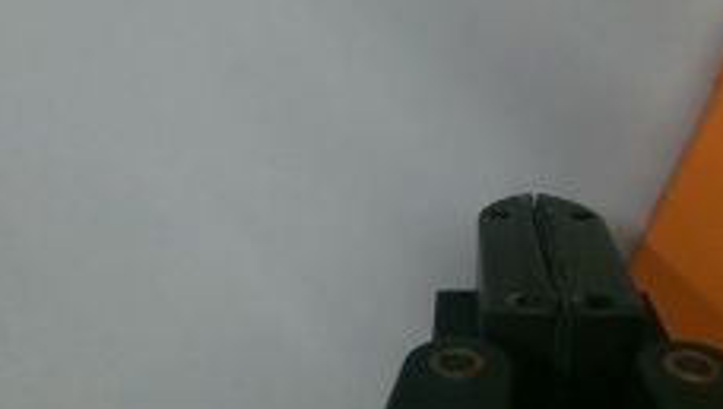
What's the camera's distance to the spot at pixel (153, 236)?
12.7 centimeters

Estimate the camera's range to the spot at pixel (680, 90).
11.3 centimeters

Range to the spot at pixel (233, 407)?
11.8 centimeters

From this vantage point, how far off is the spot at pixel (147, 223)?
12.8 centimeters

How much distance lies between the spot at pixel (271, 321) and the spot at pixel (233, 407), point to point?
1.5 centimeters

